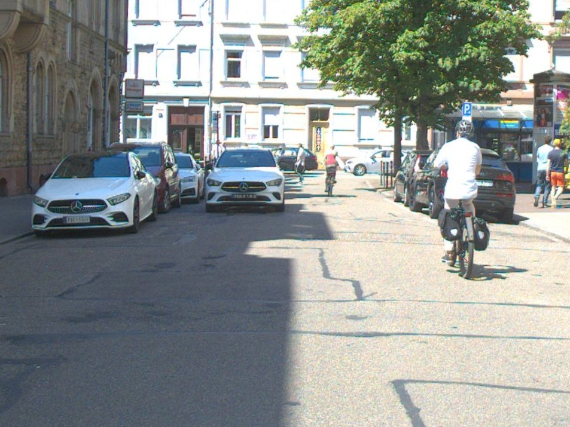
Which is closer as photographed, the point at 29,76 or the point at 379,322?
the point at 379,322

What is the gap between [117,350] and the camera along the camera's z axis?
7.39m

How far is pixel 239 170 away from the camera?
2221cm

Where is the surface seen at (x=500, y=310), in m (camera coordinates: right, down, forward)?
(2.05, 0.88, 9.16)

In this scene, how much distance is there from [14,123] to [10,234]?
9947 millimetres

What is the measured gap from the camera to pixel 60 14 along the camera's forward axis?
100 feet

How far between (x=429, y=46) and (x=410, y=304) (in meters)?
23.7

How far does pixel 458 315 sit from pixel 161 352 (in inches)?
112

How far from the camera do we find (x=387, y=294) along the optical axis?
397 inches

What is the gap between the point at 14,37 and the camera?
25.9 metres

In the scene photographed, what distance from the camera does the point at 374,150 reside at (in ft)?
198

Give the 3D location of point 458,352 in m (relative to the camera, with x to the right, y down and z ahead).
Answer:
(1.28, 0.98, 7.13)

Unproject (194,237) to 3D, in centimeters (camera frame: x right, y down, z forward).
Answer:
(-152, 38, 1638)

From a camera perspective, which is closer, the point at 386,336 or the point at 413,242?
the point at 386,336

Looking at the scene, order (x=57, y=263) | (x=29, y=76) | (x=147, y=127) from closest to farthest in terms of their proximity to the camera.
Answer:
(x=57, y=263) → (x=29, y=76) → (x=147, y=127)

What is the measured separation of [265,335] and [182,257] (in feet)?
18.3

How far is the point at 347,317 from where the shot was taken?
339 inches

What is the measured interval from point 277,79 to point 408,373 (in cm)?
5470

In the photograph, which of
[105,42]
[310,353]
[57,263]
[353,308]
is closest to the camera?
[310,353]

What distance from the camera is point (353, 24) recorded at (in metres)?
31.5

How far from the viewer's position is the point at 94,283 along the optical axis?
36.1 ft

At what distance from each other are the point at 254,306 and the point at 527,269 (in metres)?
4.51

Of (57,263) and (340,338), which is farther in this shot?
(57,263)
